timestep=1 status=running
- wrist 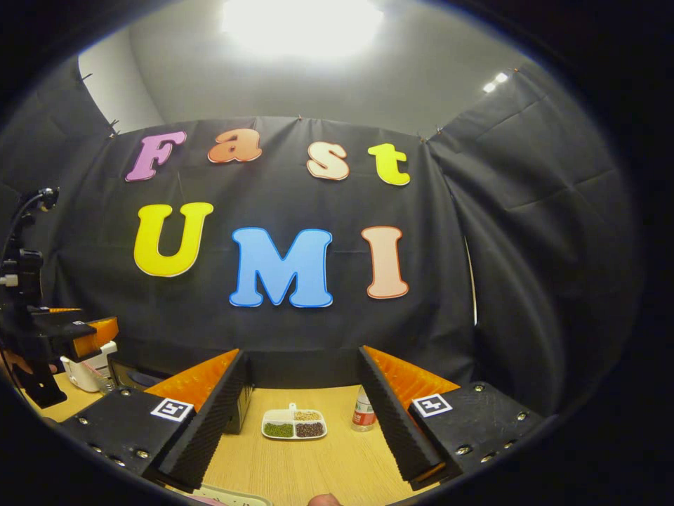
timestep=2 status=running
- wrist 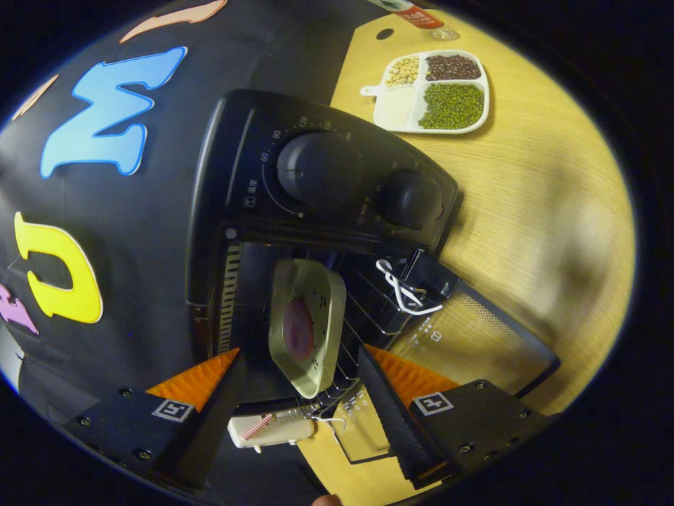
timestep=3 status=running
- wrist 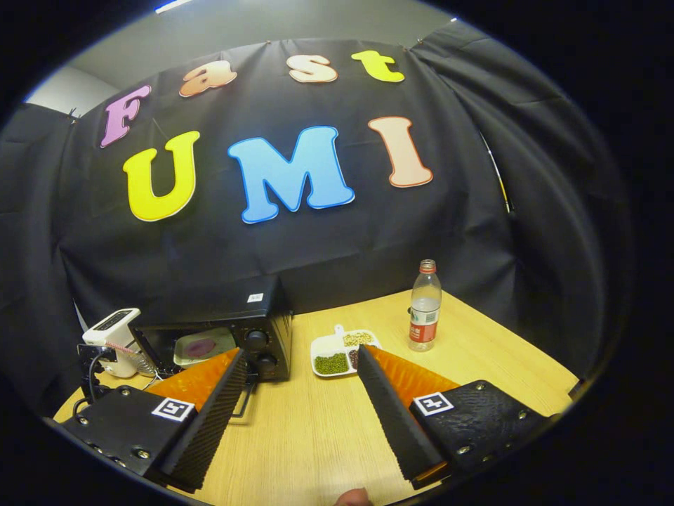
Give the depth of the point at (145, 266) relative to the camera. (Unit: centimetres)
Approximately 55.4 cm
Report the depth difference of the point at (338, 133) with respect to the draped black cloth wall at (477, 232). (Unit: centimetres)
Approximately -11.9 cm
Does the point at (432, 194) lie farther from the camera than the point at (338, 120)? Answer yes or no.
Yes
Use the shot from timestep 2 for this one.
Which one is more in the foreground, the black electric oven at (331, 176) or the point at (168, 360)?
The black electric oven at (331, 176)
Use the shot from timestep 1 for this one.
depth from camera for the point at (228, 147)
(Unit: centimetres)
Approximately 77.0 cm
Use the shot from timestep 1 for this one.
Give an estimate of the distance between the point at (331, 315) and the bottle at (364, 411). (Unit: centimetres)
Approximately 37.2 cm
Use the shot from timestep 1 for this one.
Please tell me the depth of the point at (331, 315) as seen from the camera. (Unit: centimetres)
Approximately 69.6 cm
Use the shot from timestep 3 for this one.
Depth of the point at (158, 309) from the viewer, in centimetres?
Approximately 37.1 cm
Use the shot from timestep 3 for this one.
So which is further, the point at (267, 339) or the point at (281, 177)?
The point at (281, 177)
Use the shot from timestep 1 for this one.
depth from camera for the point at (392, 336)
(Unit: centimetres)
Approximately 72.9 cm
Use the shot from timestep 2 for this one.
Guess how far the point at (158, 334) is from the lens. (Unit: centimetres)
Approximately 40.4 cm
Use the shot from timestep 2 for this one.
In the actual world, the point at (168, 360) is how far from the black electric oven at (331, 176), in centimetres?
Approximately 70.2 cm
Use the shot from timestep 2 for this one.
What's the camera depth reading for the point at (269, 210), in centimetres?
Approximately 9.6 cm
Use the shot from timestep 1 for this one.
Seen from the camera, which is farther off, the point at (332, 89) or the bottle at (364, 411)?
The point at (332, 89)
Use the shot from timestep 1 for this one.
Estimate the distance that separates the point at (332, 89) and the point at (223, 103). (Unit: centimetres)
Approximately 111.9 cm
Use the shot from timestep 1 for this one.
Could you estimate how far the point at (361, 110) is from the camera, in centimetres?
Approximately 185.9 cm
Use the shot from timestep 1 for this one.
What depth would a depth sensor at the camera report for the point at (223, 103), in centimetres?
Approximately 161.3 cm
